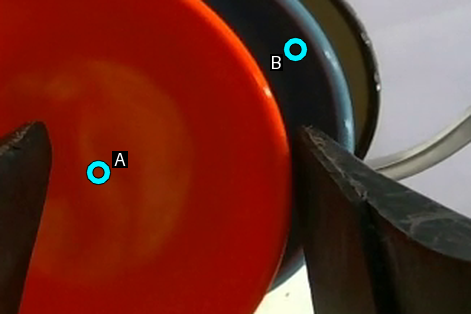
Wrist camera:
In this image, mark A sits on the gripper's left.
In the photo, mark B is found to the right of the gripper.
